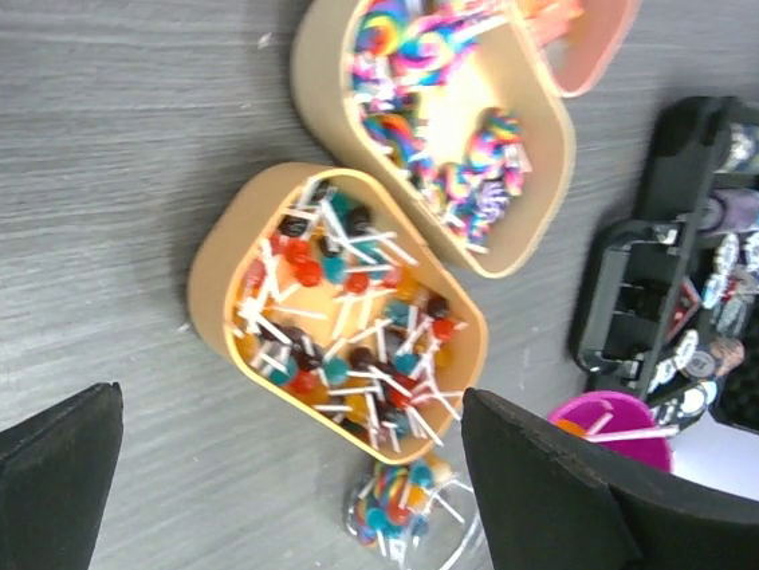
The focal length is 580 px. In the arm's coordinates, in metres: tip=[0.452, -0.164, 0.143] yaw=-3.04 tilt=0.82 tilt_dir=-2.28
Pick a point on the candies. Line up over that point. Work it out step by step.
Candies: at (357, 283)
Going straight down, the gripper lands at: (112, 288)
Error right in the image ~ 0.123 m
Error up in the image ~ -0.015 m
Image right, in the arm's axes = (cos(yaw), sin(yaw)) = (cos(-3.04), sin(-3.04)) = (-0.995, -0.101)
Image up, in the arm's axes = (-sin(yaw), cos(yaw)) = (0.101, -0.995)
Move = error right * image right + error up * image up = 0.123 * (-0.995, -0.101) + (-0.015) * (0.101, -0.995) = (-0.124, 0.003) m
New position = tip + move = (0.452, -0.164) + (-0.124, 0.003) = (0.328, -0.161) m
Distance to move = sqrt((-0.124)**2 + 0.003**2) = 0.124 m
Already lined up (within 0.02 m)? 0.124 >= 0.02, so no
